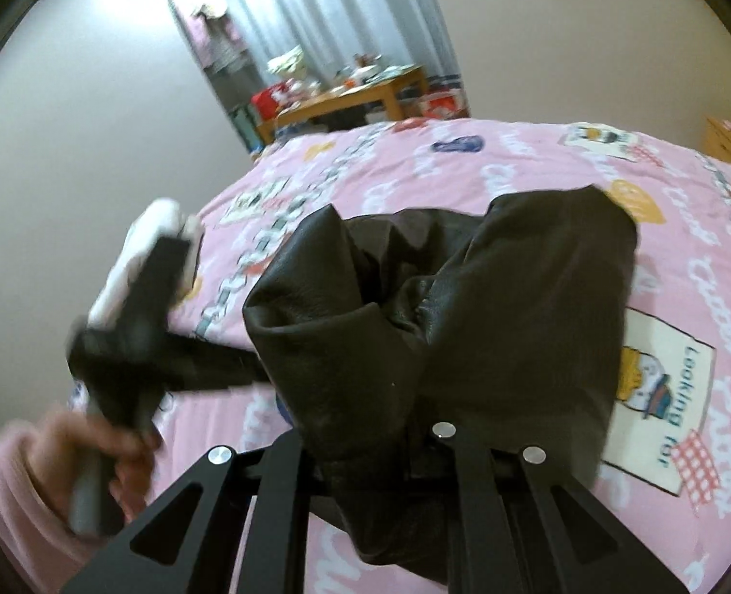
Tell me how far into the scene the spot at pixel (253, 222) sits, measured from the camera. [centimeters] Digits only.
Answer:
59.4
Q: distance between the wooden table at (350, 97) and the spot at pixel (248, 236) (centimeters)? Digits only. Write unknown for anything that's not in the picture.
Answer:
125.7
